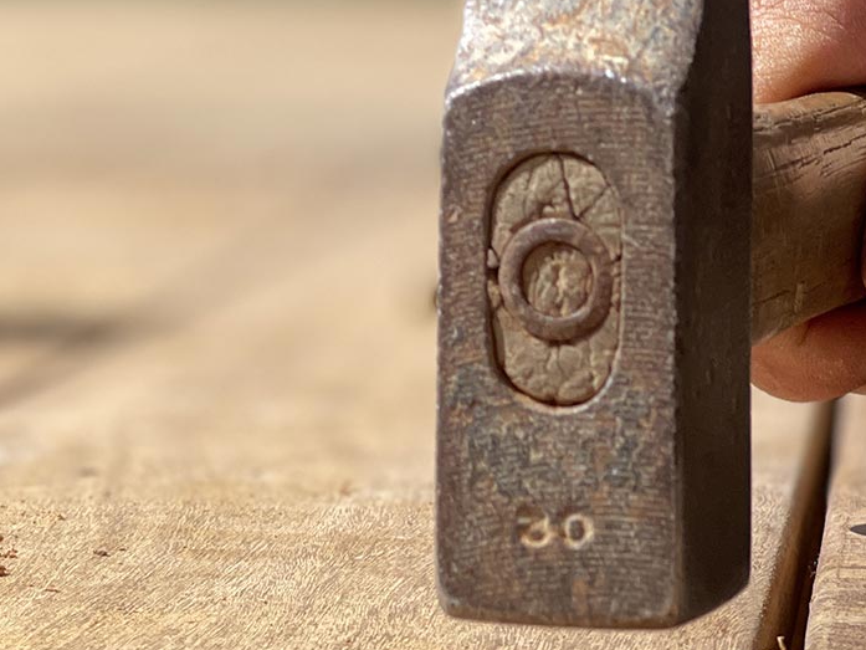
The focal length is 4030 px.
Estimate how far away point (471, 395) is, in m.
0.554
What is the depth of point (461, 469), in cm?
55.4
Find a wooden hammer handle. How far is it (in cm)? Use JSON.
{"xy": [813, 203], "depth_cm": 59.3}
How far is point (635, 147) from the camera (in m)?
0.546
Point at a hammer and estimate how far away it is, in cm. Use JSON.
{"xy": [618, 203], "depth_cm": 54.7}
